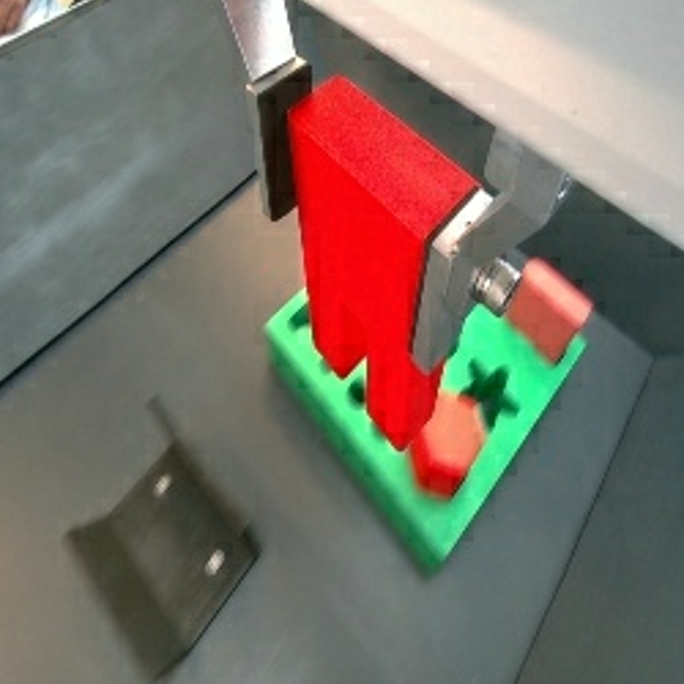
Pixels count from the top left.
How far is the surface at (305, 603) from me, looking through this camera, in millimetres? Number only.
367
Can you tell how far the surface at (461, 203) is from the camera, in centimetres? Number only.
12.2
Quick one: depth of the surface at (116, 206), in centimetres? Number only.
48.6
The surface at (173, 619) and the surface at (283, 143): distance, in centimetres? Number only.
32.4
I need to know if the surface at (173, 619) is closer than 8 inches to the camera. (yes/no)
No.
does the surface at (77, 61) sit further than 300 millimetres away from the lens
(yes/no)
Yes.
